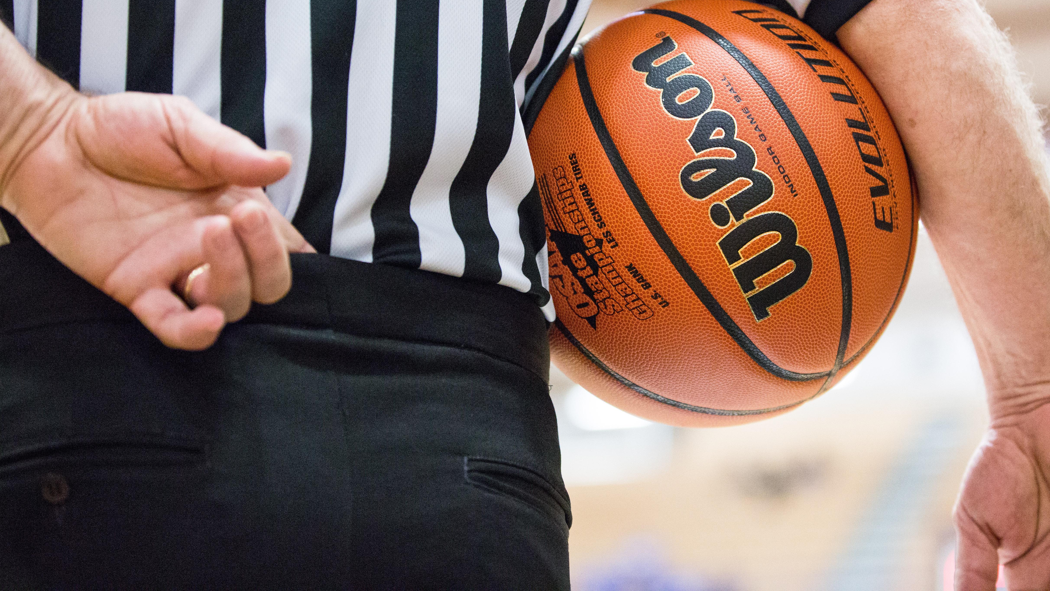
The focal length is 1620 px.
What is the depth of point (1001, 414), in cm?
100.2
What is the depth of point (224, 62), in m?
0.769
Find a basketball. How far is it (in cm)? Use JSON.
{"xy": [716, 212], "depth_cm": 89.8}
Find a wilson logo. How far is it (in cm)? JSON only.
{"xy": [727, 176], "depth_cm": 90.1}
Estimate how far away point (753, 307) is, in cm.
90.1
